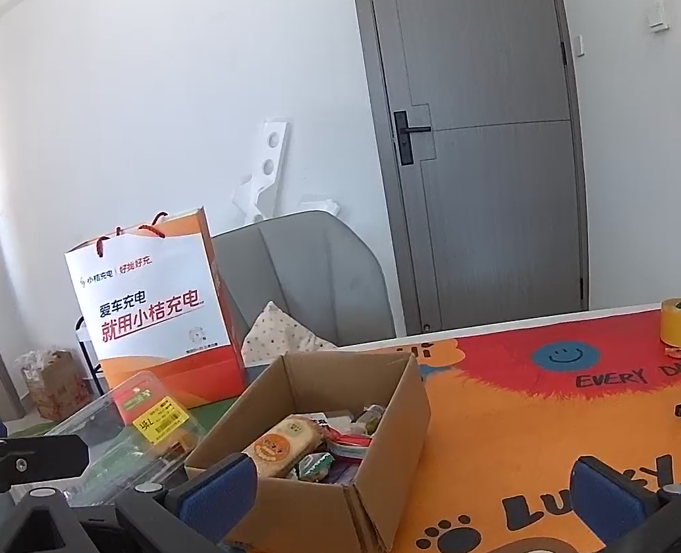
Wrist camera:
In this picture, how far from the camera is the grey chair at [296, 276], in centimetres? 120.3 cm
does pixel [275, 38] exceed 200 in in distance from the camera No
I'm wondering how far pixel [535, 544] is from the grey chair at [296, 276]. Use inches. 37.0 in
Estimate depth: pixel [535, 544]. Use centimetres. 32.6 cm
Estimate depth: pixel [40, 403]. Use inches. 95.5 in
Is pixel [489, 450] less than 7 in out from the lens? No
